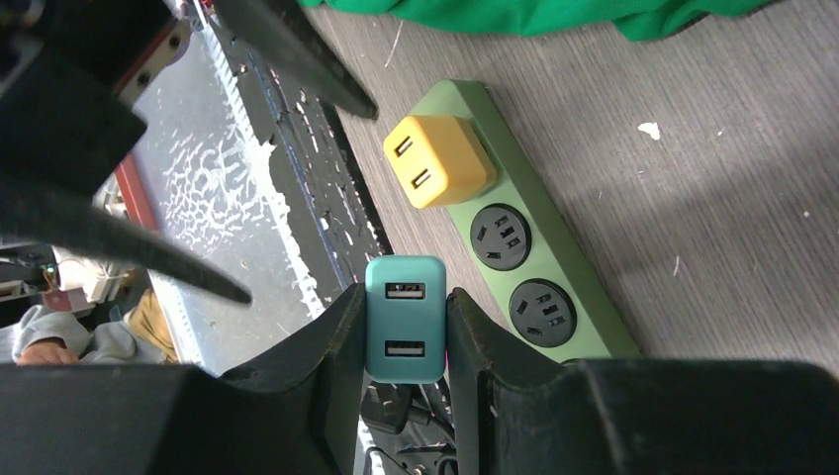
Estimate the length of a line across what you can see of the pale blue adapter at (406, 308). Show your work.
Real span ~ 3.9 cm
Endpoints: (406, 255), (406, 383)
Span in the image = 383 - 255 = 128 px
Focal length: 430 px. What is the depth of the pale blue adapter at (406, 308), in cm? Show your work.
Distance from the camera = focal length * real span / span in the image = 430 * 3.9 / 128 = 13.1 cm
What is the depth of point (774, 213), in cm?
17.2
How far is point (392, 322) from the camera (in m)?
0.132
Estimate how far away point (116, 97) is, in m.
0.154
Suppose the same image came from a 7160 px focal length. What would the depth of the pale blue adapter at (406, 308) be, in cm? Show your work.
Distance from the camera = focal length * real span / span in the image = 7160 * 3.9 / 128 = 218.2 cm
